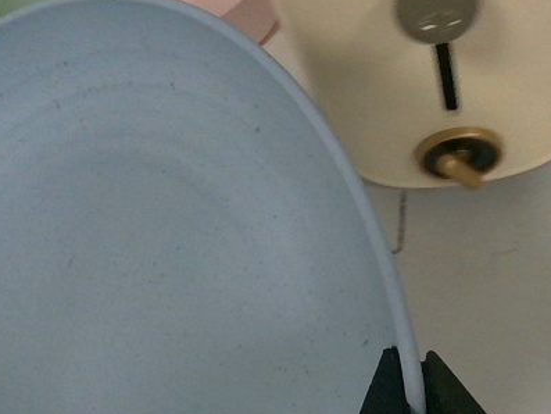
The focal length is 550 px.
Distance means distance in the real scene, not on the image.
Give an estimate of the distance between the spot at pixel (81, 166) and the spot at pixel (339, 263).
~9.2 centimeters
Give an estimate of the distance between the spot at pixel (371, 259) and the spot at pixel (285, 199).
~3.8 centimeters
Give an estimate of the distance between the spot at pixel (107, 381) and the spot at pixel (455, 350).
~15.1 centimeters
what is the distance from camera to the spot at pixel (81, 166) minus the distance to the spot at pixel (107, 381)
~2.2 centimeters
